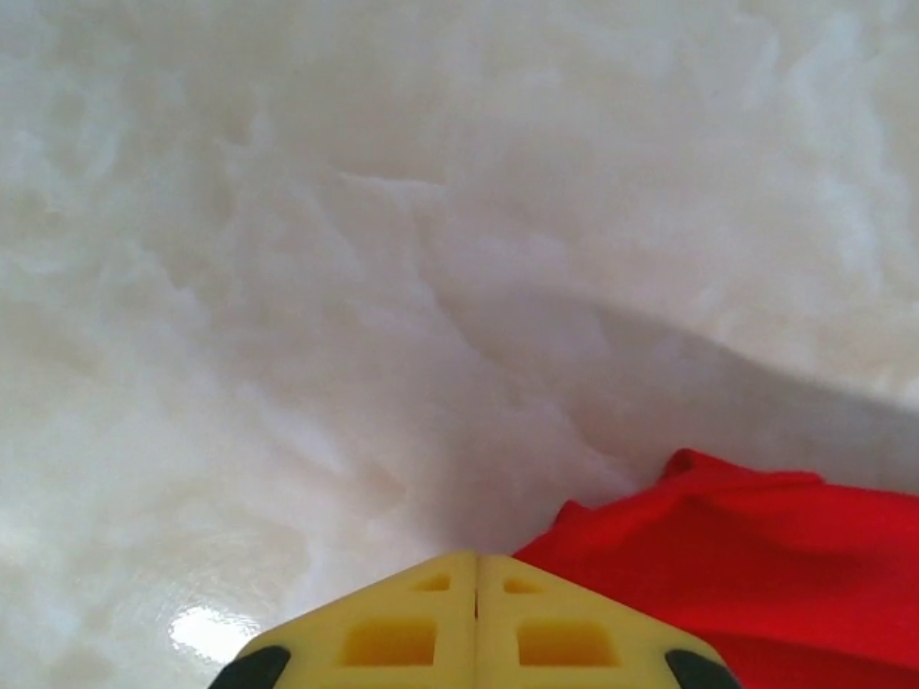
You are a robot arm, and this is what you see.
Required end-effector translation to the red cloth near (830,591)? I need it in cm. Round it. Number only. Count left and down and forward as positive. [-8, 3, 3]
